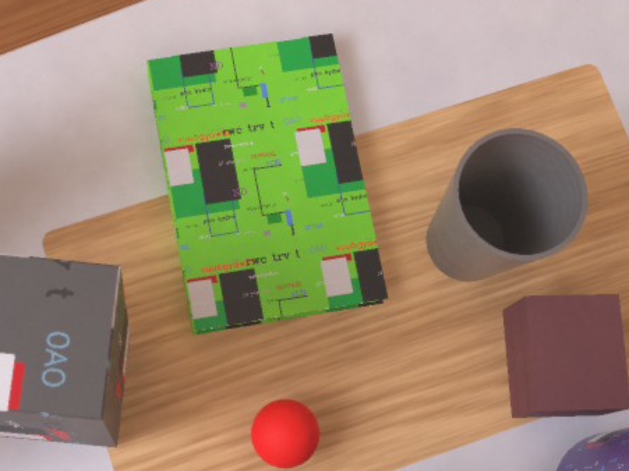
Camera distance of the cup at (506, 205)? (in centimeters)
71.7
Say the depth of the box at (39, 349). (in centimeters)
49.1
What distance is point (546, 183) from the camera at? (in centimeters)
66.9
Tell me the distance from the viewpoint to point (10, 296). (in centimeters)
49.5
